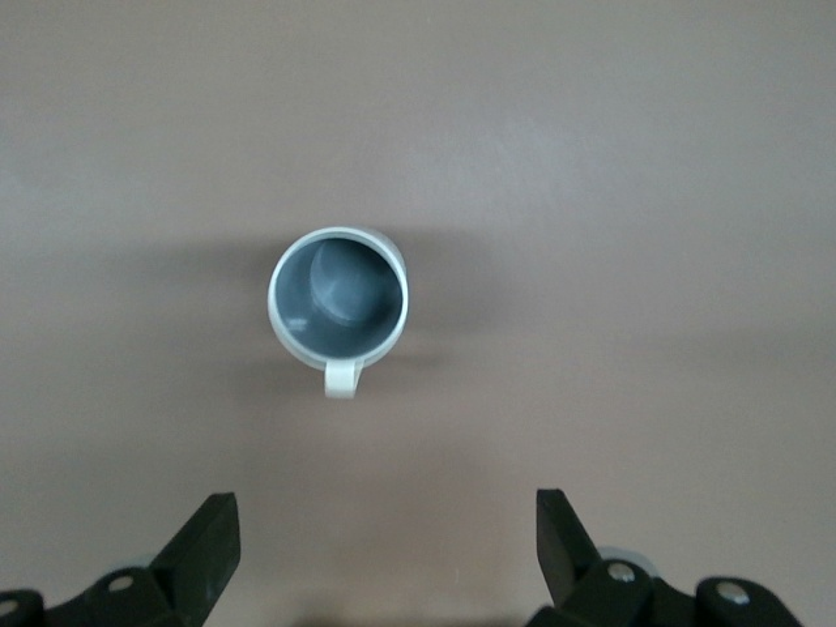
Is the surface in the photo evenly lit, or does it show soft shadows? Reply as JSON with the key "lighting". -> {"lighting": "soft shadows"}
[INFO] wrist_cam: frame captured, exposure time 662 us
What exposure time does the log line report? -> The log line reports an exposure time of 662 us.
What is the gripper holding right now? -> Nothing.
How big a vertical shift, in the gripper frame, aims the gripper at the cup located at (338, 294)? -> up by 1.9 in
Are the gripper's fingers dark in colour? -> Yes, they're black.
